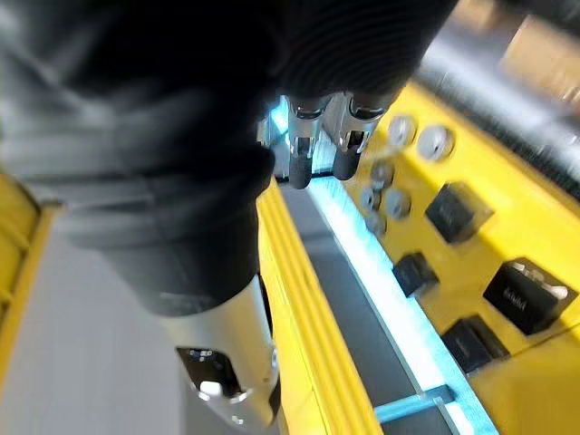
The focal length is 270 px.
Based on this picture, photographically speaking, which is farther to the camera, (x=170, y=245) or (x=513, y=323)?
(x=513, y=323)

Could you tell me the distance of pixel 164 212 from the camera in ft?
0.20

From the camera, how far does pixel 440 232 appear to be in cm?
56.8

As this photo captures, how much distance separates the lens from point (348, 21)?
61 mm

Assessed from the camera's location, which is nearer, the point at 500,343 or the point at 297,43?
the point at 297,43

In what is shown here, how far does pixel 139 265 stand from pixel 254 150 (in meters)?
0.04

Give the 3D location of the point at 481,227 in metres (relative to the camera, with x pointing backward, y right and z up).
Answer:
(-0.500, 0.362, 0.002)

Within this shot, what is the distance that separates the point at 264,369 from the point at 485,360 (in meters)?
0.60

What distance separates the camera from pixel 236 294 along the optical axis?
3.12 inches

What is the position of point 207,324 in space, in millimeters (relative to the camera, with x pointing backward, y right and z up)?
(-78, -22, -27)

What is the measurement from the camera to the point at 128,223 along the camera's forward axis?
0.198ft

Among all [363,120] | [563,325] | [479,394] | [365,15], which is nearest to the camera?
[365,15]

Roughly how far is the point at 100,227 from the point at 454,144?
0.63m

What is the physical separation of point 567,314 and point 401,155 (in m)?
0.43

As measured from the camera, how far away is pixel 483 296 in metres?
0.51

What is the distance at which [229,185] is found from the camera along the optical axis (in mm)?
63

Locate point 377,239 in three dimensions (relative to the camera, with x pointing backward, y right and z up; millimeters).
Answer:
(-807, 278, -31)

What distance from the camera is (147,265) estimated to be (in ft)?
0.22

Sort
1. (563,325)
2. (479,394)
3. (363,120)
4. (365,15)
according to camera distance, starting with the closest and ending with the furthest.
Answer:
1. (365,15)
2. (363,120)
3. (563,325)
4. (479,394)

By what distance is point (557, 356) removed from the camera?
0.41 m

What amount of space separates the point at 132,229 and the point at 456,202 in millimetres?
606

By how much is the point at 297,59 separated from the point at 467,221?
568 millimetres

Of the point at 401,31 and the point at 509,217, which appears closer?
the point at 401,31
